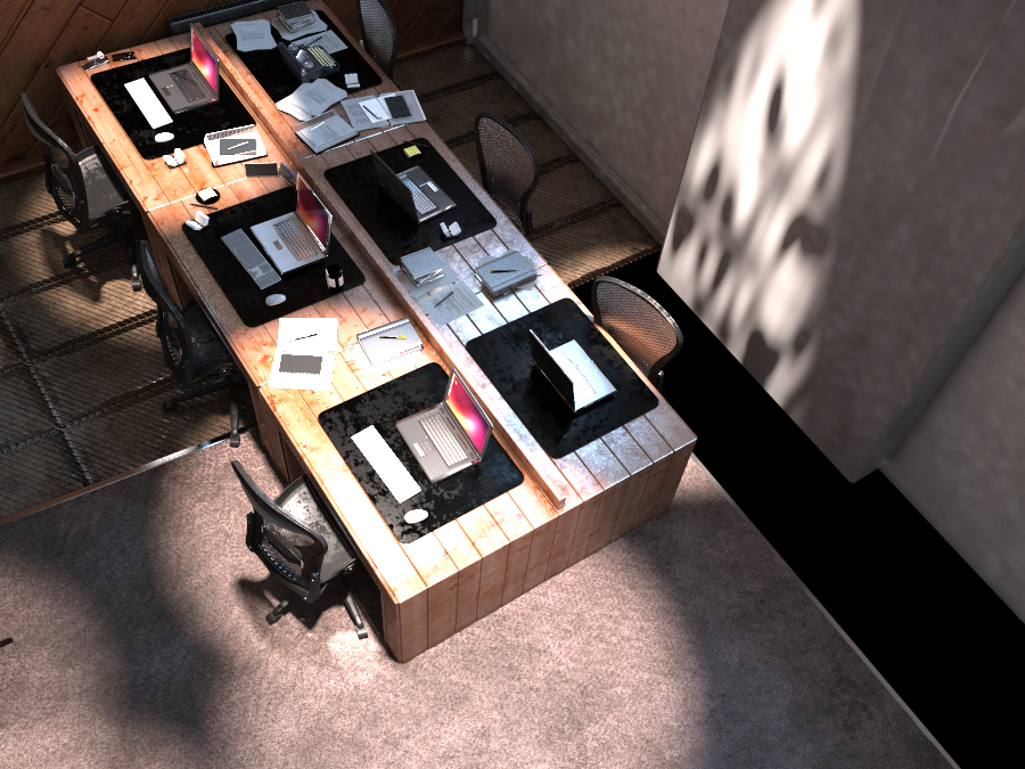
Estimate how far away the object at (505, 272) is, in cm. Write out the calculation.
Endpoints: (481, 286), (531, 263)
Actual size: about 30.1 cm
Size in the image = sqrt((531 - 481)^2 + (286 - 263)^2) = 55 px
Focal length: about 1010 px
Depth = focal length * actual size / size in the image = 1010 * 30.1 / 55 = 552.7 cm
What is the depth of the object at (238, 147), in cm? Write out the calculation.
Endpoints: (207, 151), (262, 139)
Actual size: about 32.4 cm
Size in the image = sqrt((262 - 207)^2 + (151 - 139)^2) = 56 px
Depth = focal length * actual size / size in the image = 1010 * 32.4 / 56 = 584.4 cm
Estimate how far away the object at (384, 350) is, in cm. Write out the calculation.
Endpoints: (356, 360), (421, 339)
Actual size: about 35.0 cm
Size in the image = sqrt((421 - 356)^2 + (360 - 339)^2) = 68 px
Depth = focal length * actual size / size in the image = 1010 * 35.0 / 68 = 519.9 cm
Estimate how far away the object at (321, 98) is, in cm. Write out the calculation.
Endpoints: (306, 118), (345, 91)
Actual size: about 29.2 cm
Size in the image = sqrt((345 - 306)^2 + (118 - 91)^2) = 47 px
Depth = focal length * actual size / size in the image = 1010 * 29.2 / 47 = 627.5 cm
